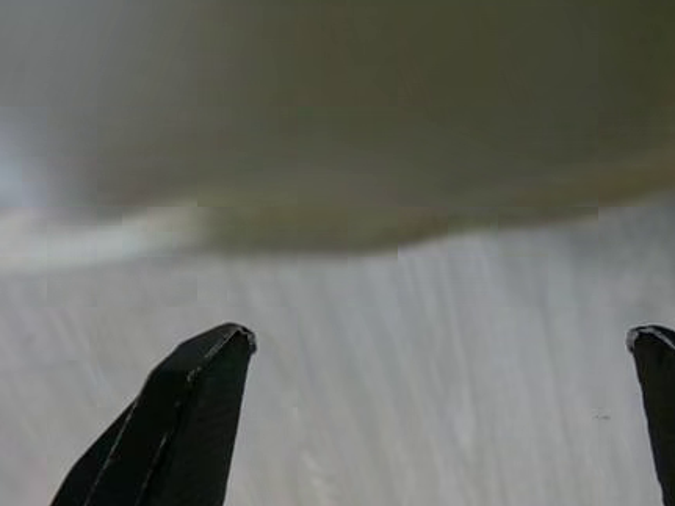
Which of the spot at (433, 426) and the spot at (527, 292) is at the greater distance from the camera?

The spot at (433, 426) is deeper.

